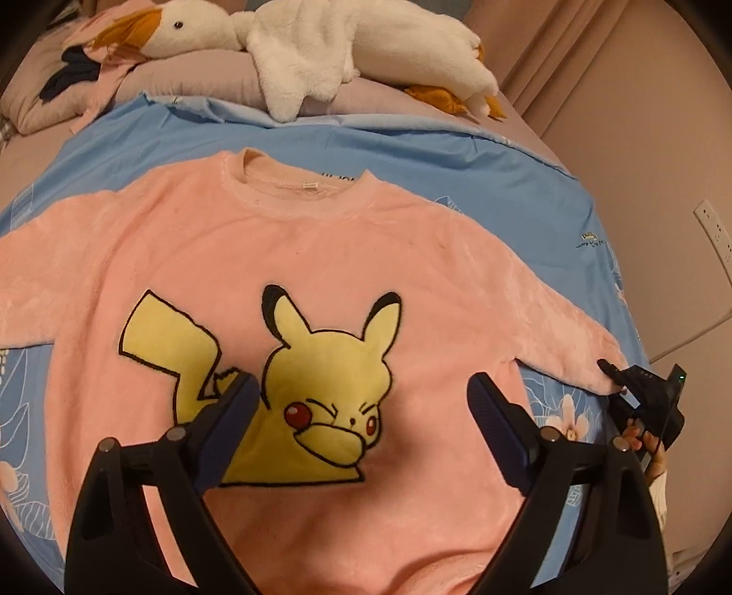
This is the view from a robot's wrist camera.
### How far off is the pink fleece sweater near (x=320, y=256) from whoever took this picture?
22.0 centimeters.

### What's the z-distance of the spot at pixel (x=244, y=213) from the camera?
21.1 centimeters.

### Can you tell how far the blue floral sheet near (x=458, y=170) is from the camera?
39.2 centimeters.

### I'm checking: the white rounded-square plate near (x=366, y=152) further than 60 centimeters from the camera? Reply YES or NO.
White rounded-square plate not found.

